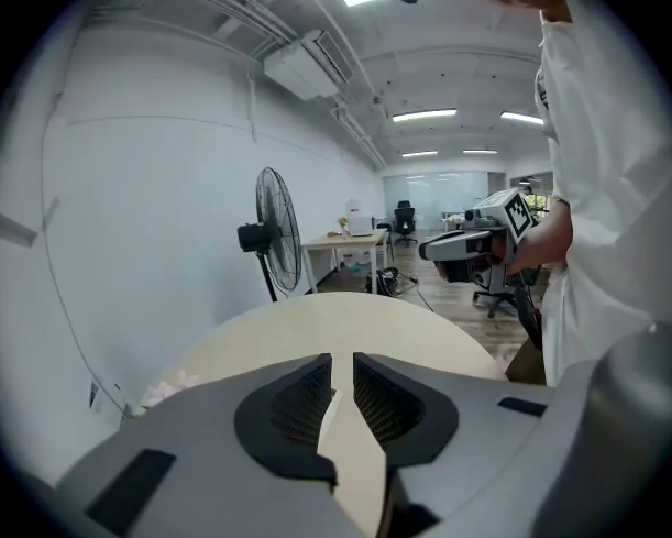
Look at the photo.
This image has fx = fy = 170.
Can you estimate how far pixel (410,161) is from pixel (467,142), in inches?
It's about 86.7in.

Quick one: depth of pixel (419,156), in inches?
It's about 188.3in away.

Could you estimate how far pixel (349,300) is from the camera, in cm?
About 68.6cm from the camera.

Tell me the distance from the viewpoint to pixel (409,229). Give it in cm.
Somewhere near 415.8cm.

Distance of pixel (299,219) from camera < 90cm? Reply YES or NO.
NO.

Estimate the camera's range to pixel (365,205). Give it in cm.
It's 488.1cm away.

